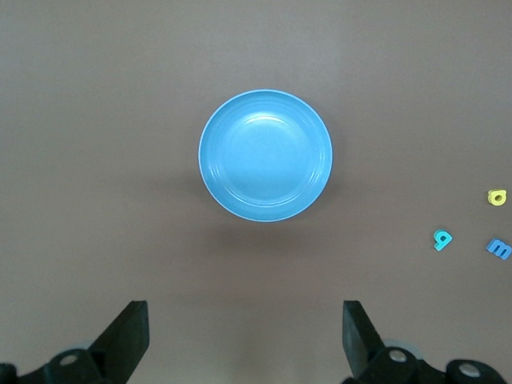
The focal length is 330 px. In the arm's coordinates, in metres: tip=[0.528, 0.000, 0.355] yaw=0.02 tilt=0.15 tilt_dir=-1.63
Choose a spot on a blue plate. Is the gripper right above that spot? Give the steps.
Blue plate: at (265, 151)
Spot straight below the gripper: (263, 167)
Error right in the picture ≈ 0.004 m
Error up in the picture ≈ 0.025 m
Picture right, in the arm's axes = (cos(yaw), sin(yaw)) = (cos(0.02), sin(0.02)) = (1.000, 0.020)
Picture up, in the arm's axes = (-sin(yaw), cos(yaw)) = (-0.020, 1.000)
Move = error right * picture right + error up * picture up = 0.004 * (1.000, 0.020) + 0.025 * (-0.020, 1.000) = (0.004, 0.025) m
Target = tip + move = (0.528, 0.000) + (0.004, 0.025) = (0.532, 0.025) m
Length of the move = sqrt(0.004^2 + 0.025^2) = 0.025 m
Lined up (within 0.02 m)? 0.025 >= 0.02, so no
